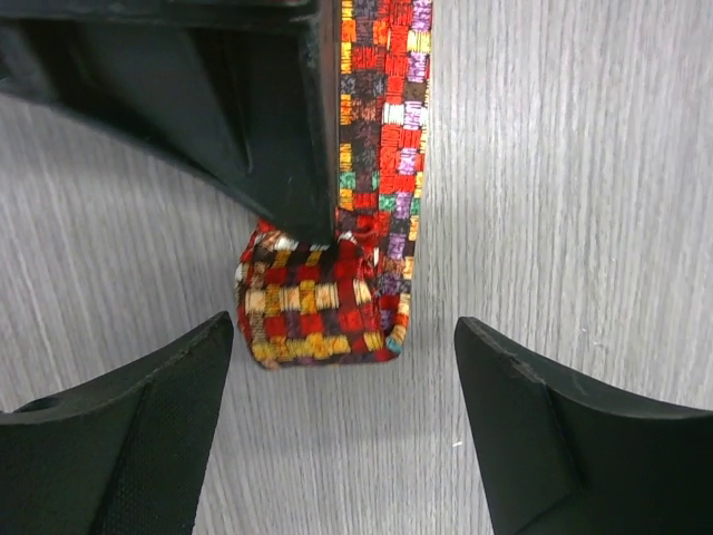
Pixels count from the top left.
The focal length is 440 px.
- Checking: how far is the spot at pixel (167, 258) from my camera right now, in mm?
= 156
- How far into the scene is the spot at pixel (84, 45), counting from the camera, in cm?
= 8.9
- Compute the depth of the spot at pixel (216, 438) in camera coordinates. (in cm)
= 17.7
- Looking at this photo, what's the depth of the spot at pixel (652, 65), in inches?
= 5.7
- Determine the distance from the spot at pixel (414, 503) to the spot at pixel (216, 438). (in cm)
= 9.0
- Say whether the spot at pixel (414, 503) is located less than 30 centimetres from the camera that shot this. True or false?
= True.
